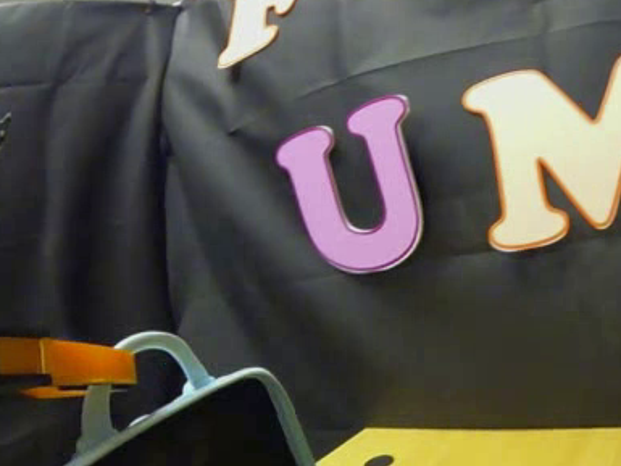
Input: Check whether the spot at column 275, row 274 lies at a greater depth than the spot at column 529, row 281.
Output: Yes.
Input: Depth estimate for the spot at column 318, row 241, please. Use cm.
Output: 95.5cm.
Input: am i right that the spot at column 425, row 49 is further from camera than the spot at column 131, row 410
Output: No.
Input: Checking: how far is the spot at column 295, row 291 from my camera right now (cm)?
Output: 100.9cm.
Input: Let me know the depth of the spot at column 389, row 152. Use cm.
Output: 85.4cm.
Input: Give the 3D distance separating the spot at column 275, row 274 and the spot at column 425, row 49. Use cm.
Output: 54.7cm.
